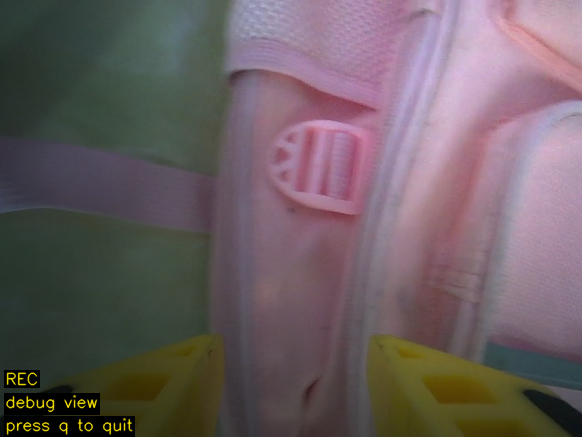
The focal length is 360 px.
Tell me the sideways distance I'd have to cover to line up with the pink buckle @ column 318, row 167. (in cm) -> 0.9 cm to the right.
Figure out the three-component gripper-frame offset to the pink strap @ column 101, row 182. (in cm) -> 7.5 cm to the left, 1.8 cm up, 5.6 cm forward.
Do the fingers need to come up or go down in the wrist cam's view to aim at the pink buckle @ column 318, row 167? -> Up.
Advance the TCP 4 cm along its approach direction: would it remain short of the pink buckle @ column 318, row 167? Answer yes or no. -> Yes.
